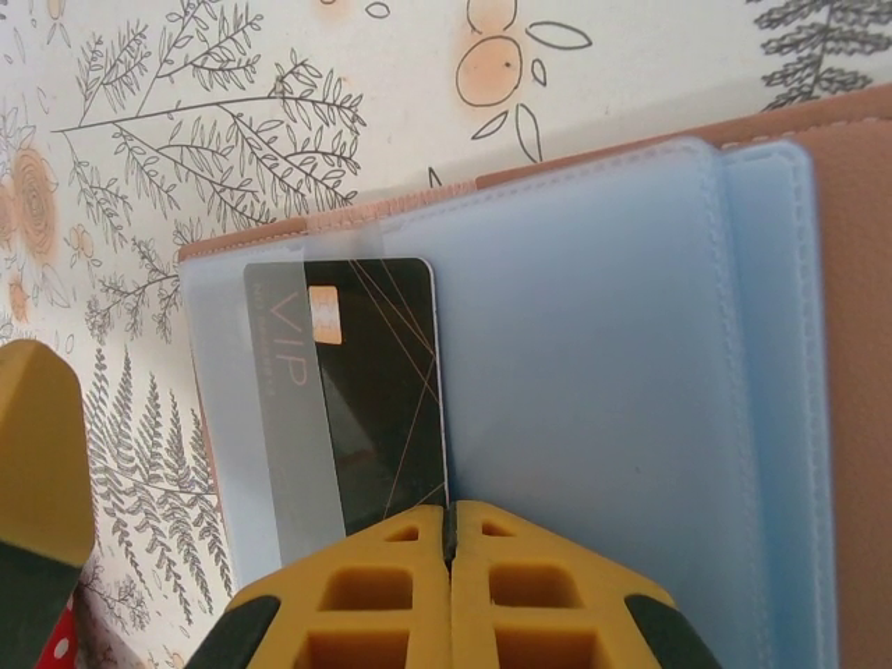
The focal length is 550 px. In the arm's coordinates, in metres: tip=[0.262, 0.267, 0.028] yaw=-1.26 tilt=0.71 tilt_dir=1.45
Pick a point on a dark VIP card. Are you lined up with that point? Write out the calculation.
Dark VIP card: at (367, 310)
Where the gripper would land if lowered vertically: (496, 501)
Gap right in the picture ≈ -0.022 m
Gap up in the picture ≈ 0.036 m
Picture right, in the arm's axes = (cos(yaw), sin(yaw)) = (cos(-1.26), sin(-1.26)) = (0.306, -0.952)
Picture up, in the arm's axes = (-sin(yaw), cos(yaw)) = (0.952, 0.306)
Move = gap right × picture right + gap up × picture up = -0.022 × (0.306, -0.952) + 0.036 × (0.952, 0.306) = (0.028, 0.032) m
Target = tip + move = (0.262, 0.267) + (0.028, 0.032) = (0.290, 0.299) m
Distance to move = √(0.028² + 0.032²) = 0.043 m
Lined up (within 0.02 m)? 0.043 ≥ 0.02, so no
